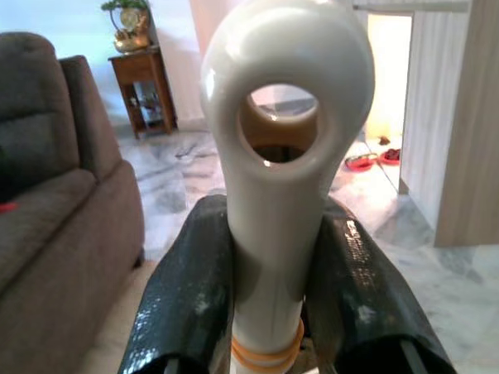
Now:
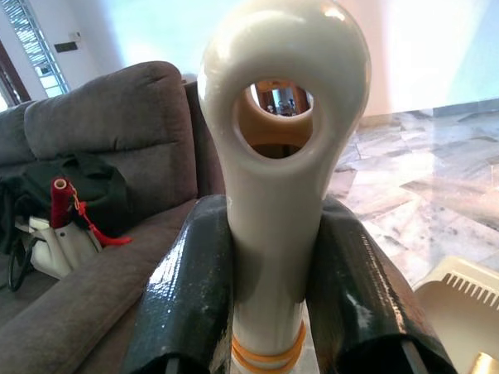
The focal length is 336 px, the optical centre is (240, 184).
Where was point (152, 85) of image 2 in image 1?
[26, 55]
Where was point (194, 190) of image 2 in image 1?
[77, 160]
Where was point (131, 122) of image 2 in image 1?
[3, 90]
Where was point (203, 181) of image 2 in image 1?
[85, 152]
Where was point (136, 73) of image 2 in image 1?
[7, 41]
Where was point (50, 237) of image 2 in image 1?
out of view
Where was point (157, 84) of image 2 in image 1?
[32, 55]
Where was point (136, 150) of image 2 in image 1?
[11, 120]
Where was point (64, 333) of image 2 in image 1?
out of view
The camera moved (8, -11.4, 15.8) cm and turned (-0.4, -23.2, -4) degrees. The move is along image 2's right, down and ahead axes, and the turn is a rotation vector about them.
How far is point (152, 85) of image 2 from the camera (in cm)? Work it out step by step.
Match in image 1: (26, 55)
Lens distortion: small
Without the rotation = (26, 55) rotated by (0.4, 23.2, 4) degrees = (192, 63)
Parallax in x = 192 - 152 = 40 px
Pixels from centre = 192 - 240 = -48 px
Depth = (focal length × move right - pixels from centre × move ahead) / parallax = (336 × 8 - (-48) × 15.8) / 40 = (2688 - (-758.4)) / 40 = 3446.4 / 40 = 86.2 cm
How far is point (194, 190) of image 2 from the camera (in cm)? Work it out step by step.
Match in image 1: (77, 160)
Lens distortion: small
Without the rotation = (77, 160) rotated by (0.4, 23.2, 4) degrees = (226, 154)
Parallax in y = 154 - 190 = -36 px
Pixels from centre = 154 - 184 = -30 px
Depth = (focal length × move down - pixels from centre × move ahead) / parallax = (336 × (-11.4) - (-30) × 15.8) / (-36) = (-3830.4 - (-474)) / (-36) = -3356.4 / (-36) = 93.2 cm
